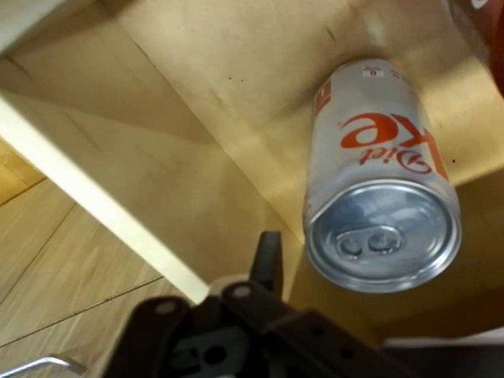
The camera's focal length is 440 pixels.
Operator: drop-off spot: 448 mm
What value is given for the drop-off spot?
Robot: The drop-off spot is given as 448 mm.
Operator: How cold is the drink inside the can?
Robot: Can't tell from a photo.
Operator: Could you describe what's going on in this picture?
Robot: A silver soda can with red lettering sits in a pale wooden compartment, seen from a tilted angle. Dark gripper parts show at the bottom, and part of a reddish object peeks in at the upper right. Wooden planks are visible at the lower left.
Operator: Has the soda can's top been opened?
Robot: No, it looks shut.
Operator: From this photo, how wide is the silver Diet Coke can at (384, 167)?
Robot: Looks like 5 centimeters.
